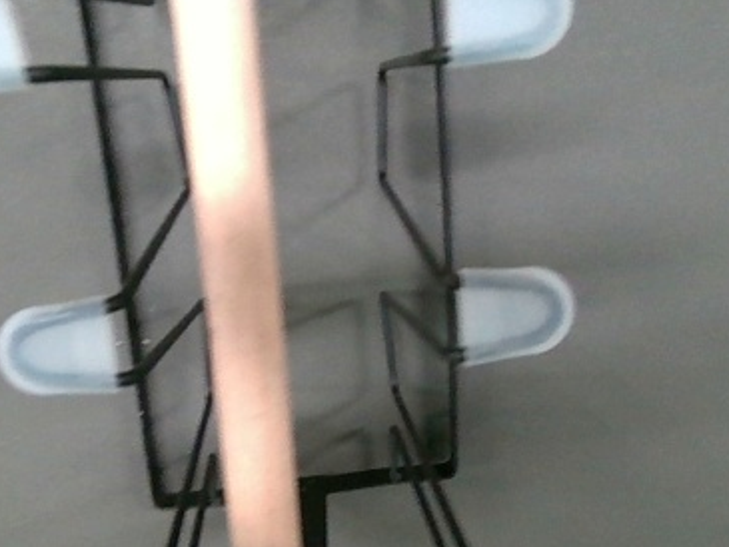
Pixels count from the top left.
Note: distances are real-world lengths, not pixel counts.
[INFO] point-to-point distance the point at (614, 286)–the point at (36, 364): 24 centimetres
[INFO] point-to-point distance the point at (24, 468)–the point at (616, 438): 26 centimetres
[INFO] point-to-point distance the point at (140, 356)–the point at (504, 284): 19 centimetres
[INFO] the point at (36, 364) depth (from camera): 16 centimetres
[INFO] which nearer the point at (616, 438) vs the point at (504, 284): the point at (504, 284)
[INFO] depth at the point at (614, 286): 33 centimetres
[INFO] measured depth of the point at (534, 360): 33 centimetres
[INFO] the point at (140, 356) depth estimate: 31 centimetres
